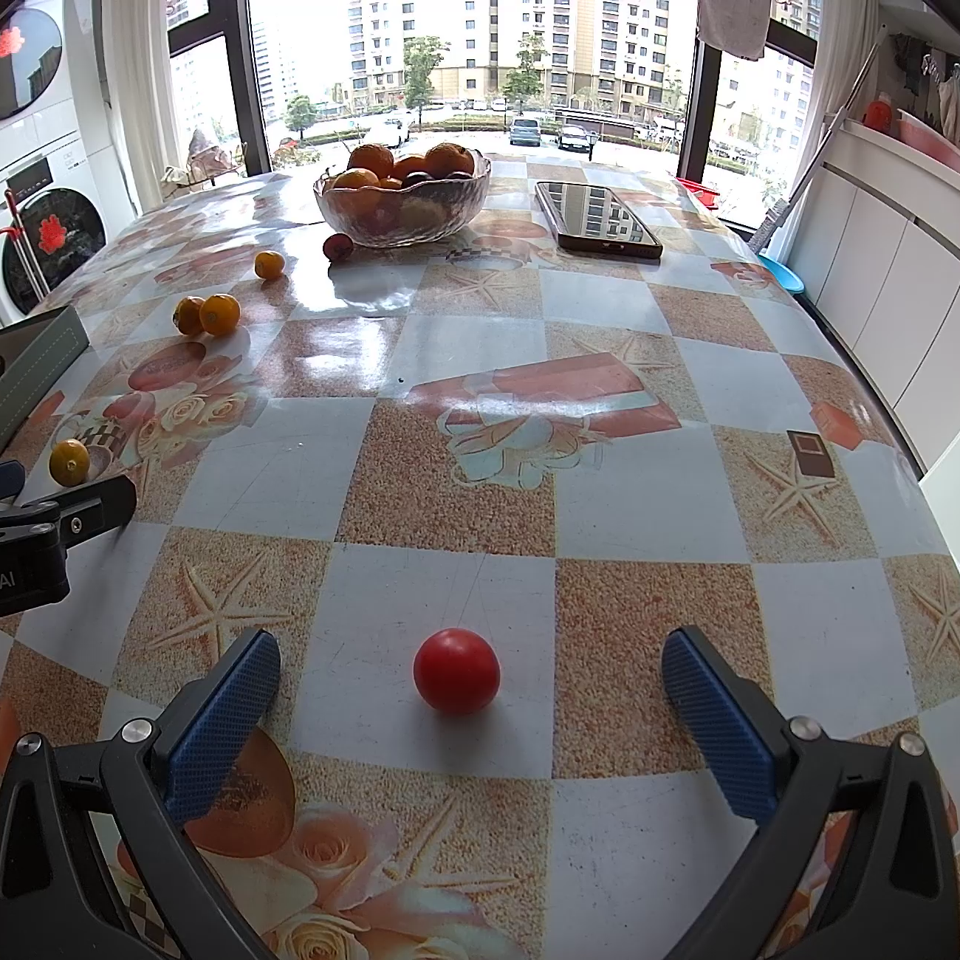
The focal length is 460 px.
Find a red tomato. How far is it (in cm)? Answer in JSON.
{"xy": [457, 671], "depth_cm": 9.5}
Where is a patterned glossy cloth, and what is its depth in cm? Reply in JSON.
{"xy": [502, 435], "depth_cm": 15.8}
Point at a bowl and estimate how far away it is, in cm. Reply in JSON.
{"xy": [428, 211], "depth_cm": 23.6}
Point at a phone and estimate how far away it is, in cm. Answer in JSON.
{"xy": [588, 218], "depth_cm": 28.1}
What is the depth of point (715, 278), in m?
0.246
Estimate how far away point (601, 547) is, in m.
0.131
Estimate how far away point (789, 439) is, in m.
0.158
